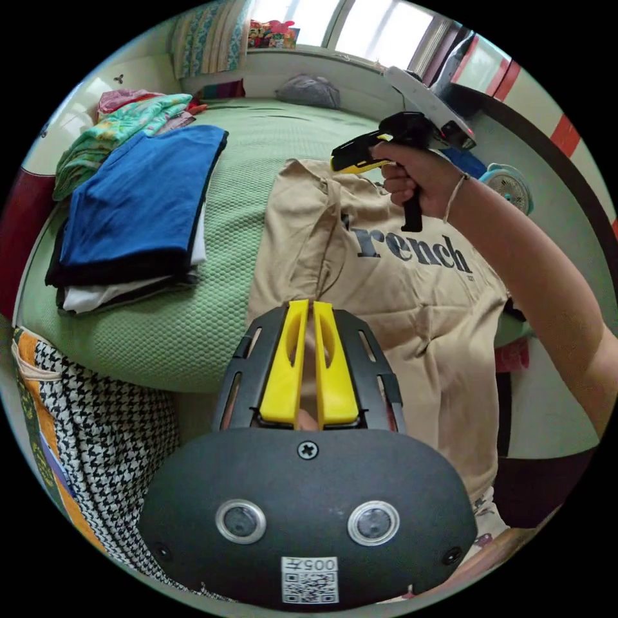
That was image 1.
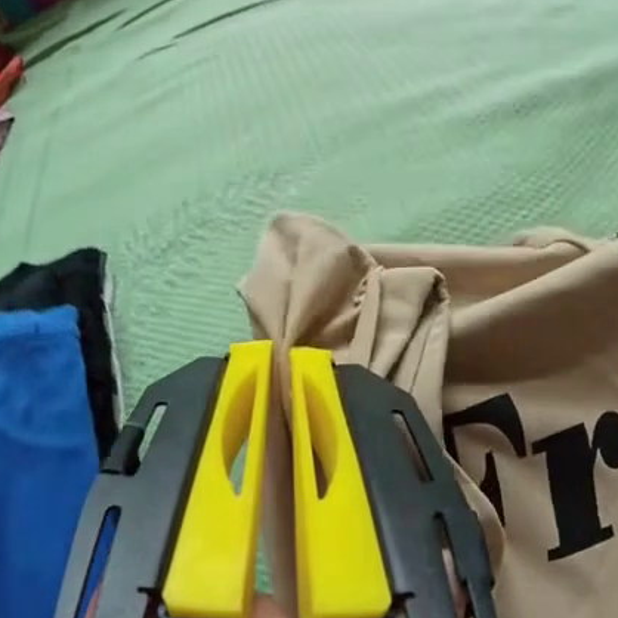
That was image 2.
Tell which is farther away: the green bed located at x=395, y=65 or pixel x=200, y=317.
The green bed located at x=395, y=65.

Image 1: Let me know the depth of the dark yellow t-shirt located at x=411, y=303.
Approx. 25.0 cm.

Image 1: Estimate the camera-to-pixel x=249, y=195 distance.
Approx. 25.2 cm.

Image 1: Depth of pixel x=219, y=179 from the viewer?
Approx. 25.3 cm.

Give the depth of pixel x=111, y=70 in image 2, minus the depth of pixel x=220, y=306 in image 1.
37.0 cm.

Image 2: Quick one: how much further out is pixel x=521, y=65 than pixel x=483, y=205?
Approx. 6.0 cm.

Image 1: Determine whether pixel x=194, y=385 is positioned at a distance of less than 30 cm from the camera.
Yes.

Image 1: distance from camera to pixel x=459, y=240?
Approx. 34.5 cm.

